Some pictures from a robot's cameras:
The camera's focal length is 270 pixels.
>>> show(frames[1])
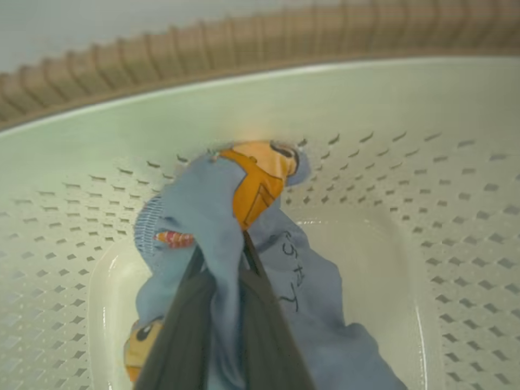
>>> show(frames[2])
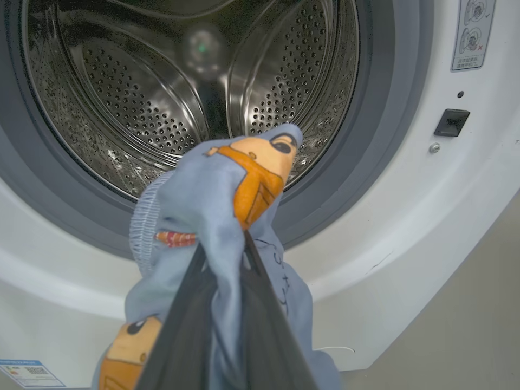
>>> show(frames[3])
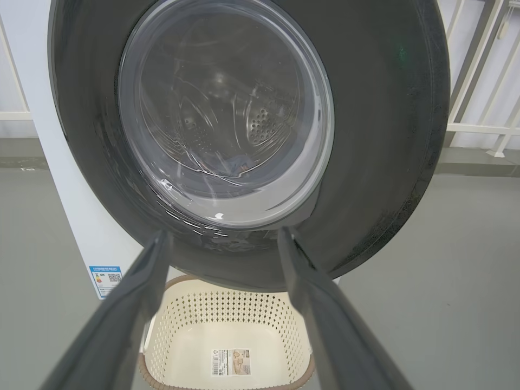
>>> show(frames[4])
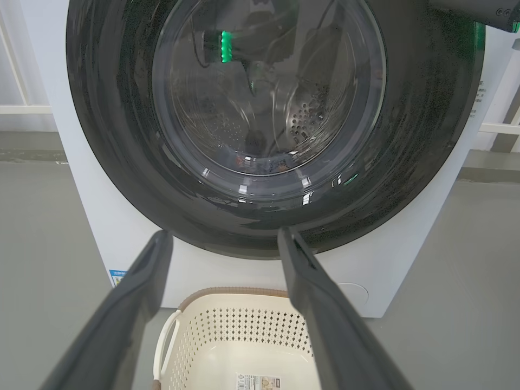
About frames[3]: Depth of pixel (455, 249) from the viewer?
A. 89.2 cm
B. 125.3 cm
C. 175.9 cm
A
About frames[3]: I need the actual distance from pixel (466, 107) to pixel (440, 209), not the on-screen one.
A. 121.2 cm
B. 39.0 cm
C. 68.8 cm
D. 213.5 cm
C
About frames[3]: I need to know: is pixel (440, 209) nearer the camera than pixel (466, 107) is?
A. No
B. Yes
B
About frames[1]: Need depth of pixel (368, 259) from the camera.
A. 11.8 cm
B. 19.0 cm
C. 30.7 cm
B
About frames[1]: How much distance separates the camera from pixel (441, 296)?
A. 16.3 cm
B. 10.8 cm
A
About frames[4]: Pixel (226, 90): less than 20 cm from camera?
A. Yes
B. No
B
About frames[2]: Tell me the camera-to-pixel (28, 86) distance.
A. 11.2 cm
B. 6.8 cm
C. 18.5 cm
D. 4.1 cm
C
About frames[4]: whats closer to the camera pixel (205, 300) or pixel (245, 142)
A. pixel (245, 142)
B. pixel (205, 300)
A
